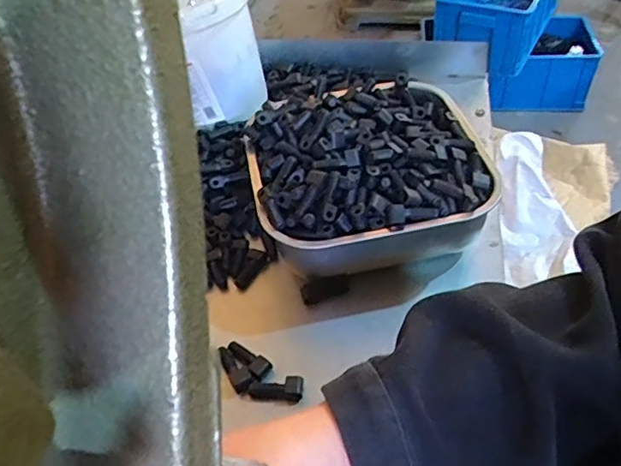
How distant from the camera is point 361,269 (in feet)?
1.363

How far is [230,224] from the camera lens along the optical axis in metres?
0.466

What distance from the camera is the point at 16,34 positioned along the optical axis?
96mm

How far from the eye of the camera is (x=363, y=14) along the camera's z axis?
241.3cm

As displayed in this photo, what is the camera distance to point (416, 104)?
46.7 cm

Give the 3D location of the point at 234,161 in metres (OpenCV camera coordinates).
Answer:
(-0.068, -0.064, 0.501)

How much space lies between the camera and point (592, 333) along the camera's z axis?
28.7cm

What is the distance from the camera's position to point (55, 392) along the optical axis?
118 mm

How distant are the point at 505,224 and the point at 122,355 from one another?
1448 millimetres

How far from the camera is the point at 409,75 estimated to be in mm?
611

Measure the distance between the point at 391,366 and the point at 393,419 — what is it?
30 mm

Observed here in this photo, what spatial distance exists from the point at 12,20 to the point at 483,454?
0.266m

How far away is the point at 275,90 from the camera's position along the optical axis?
23.15 inches

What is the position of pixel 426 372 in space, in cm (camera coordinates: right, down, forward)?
(5.9, 7.1, 28.5)

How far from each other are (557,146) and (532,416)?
5.056 feet

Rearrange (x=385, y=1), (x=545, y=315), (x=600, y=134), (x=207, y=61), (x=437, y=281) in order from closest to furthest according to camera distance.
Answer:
(x=545, y=315), (x=437, y=281), (x=207, y=61), (x=600, y=134), (x=385, y=1)

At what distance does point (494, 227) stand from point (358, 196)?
0.433 feet

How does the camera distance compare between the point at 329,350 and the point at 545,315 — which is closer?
the point at 545,315

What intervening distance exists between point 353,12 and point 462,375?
235.5 centimetres

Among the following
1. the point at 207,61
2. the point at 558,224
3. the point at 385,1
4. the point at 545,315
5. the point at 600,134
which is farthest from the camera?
the point at 385,1

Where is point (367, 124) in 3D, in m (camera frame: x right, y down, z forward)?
(0.045, -0.086, 0.442)

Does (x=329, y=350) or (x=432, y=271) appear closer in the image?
(x=329, y=350)

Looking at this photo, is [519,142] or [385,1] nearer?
[519,142]
